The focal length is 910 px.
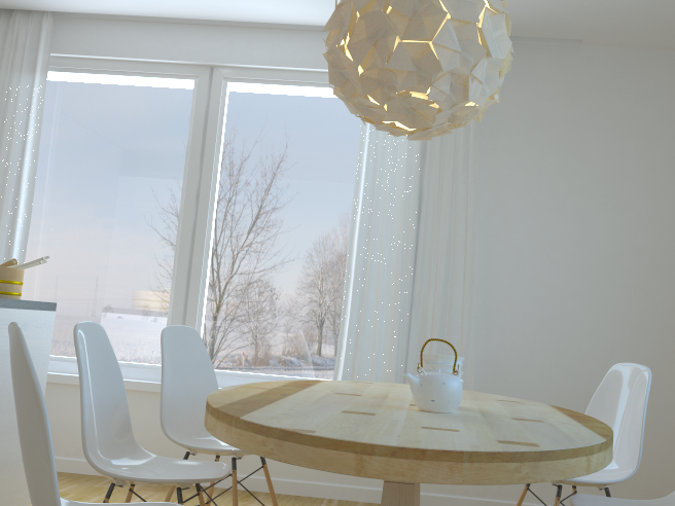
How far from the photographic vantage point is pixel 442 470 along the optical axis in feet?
6.01

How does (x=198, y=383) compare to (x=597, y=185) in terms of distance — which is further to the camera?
(x=597, y=185)

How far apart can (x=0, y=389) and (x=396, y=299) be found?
215 centimetres

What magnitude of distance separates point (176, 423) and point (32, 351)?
38.1 inches

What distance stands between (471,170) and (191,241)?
5.64 feet

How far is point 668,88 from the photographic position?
17.0 ft

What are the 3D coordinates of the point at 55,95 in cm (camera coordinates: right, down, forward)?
(-176, -99, 567)

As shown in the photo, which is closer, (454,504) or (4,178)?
(454,504)

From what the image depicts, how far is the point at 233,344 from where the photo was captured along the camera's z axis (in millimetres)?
5417

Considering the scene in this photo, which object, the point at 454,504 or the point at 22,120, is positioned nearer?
the point at 454,504

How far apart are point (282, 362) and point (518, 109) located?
2022mm

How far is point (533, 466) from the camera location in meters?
1.94

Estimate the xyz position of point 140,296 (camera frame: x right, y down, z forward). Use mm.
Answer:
(-1174, 257, 5499)

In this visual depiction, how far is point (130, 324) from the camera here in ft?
18.0

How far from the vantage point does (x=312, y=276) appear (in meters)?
5.40

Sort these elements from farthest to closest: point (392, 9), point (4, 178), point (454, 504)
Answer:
1. point (4, 178)
2. point (454, 504)
3. point (392, 9)

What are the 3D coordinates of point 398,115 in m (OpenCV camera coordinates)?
(0.20, -0.44, 2.89)

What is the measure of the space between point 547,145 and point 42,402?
12.8ft

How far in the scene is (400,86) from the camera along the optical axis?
2780mm

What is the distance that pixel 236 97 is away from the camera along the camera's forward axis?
5.55m

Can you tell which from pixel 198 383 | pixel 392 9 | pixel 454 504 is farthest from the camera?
pixel 454 504

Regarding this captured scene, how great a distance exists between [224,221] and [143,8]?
4.42 feet

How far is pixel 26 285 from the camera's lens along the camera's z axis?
5.58 metres
